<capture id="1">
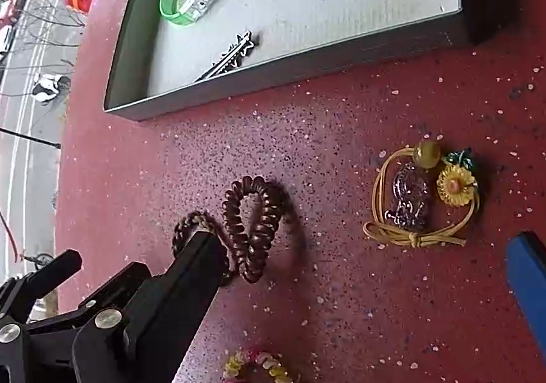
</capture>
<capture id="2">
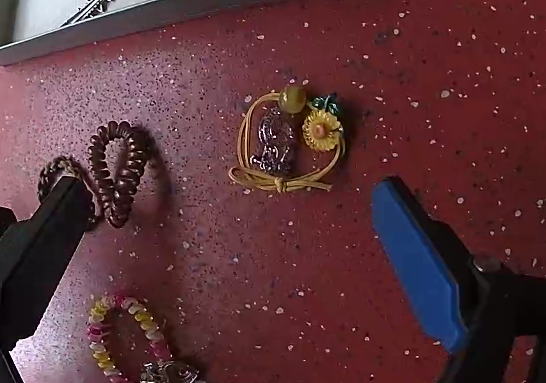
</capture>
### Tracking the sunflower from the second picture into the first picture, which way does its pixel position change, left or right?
right

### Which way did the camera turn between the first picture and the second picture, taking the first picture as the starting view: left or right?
right

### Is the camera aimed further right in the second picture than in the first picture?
yes

